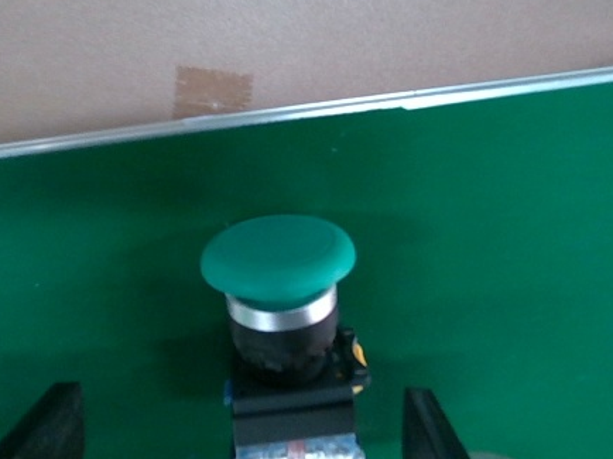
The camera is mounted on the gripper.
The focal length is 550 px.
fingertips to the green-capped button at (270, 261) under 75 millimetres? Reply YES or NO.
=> YES
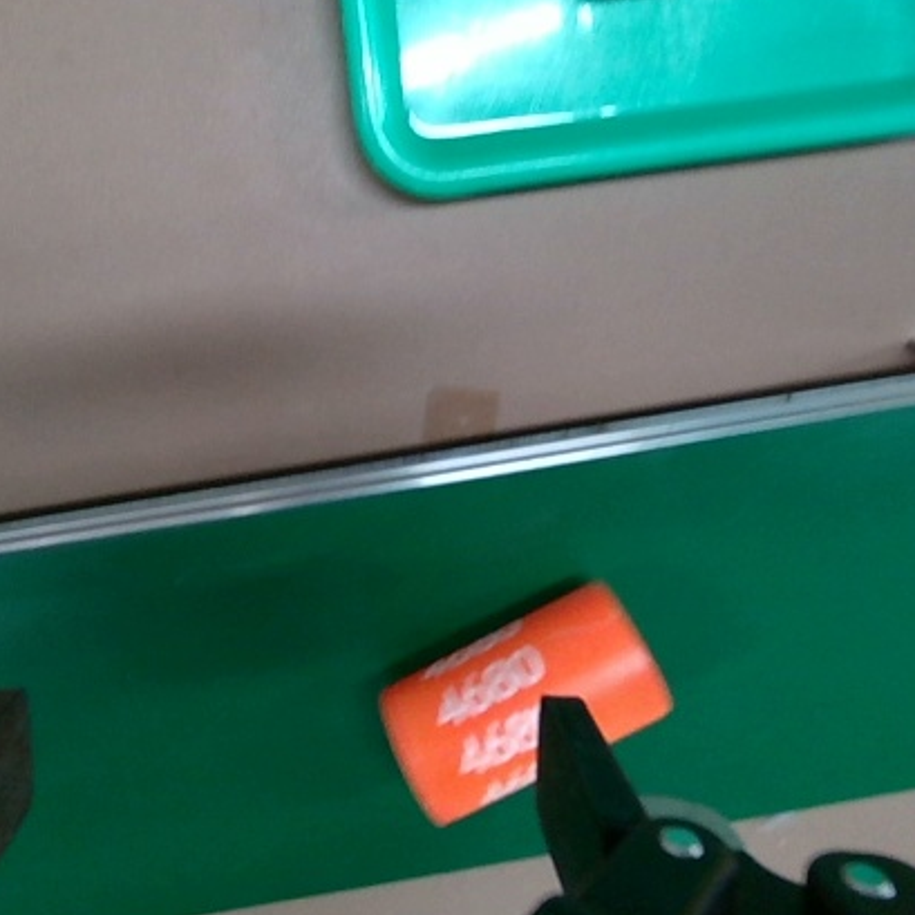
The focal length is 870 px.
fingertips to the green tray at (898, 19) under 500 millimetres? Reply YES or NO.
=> YES
